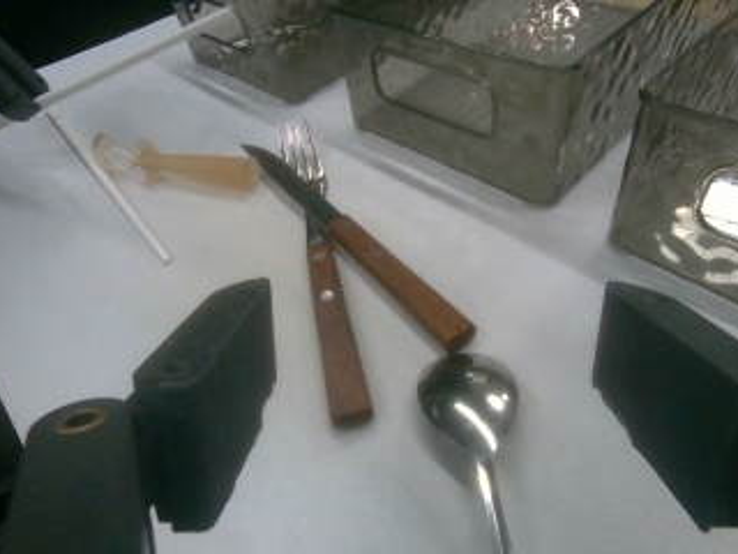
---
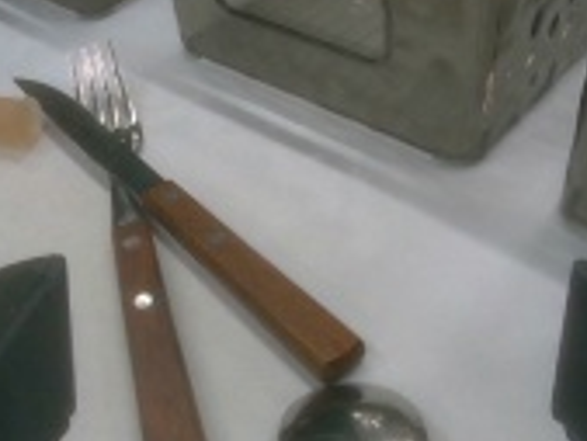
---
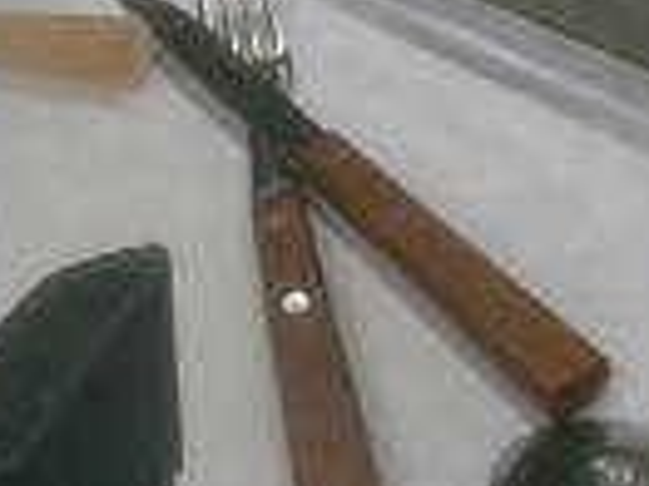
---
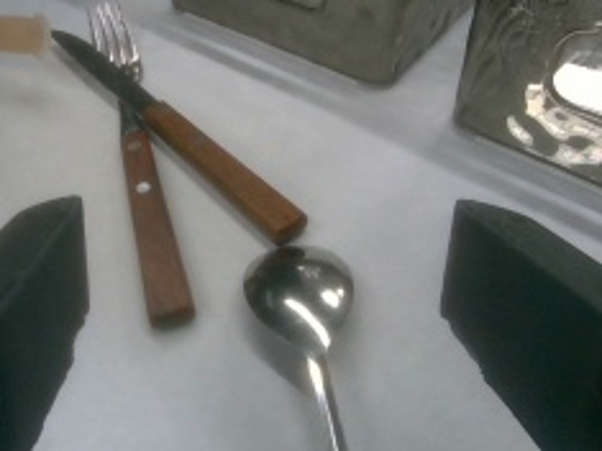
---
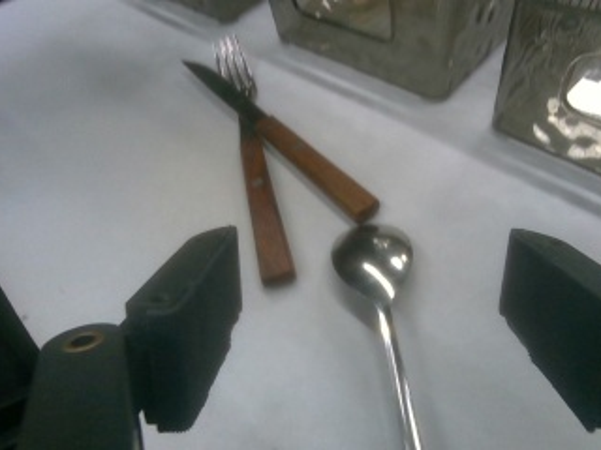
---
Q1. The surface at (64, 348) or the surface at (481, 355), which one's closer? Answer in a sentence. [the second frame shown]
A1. The surface at (64, 348) is nearer the lens.

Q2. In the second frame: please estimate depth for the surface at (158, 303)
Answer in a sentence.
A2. The depth is 22.4 centimeters.

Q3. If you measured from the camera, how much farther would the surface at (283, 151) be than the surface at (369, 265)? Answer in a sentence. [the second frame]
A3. I'd say 4.4 centimeters.

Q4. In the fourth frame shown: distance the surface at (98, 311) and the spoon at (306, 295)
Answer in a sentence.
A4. The distance is about 7.6 centimeters.

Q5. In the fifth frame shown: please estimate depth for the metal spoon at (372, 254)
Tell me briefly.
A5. Somewhere near 18.3 centimeters.

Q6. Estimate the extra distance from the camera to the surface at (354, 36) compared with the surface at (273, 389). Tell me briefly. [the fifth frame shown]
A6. 8.8 centimeters more distance.

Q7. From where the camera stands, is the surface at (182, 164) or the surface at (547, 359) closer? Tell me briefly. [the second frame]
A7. Should be the surface at (547, 359).

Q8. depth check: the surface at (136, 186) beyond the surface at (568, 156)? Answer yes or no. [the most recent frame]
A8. Yes

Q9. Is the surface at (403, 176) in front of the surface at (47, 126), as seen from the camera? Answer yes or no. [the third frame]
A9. Yes

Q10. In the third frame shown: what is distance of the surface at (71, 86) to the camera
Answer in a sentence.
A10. The depth is 32.1 centimeters.

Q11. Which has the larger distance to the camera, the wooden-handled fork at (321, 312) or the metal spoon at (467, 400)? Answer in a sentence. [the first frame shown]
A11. The wooden-handled fork is deeper.

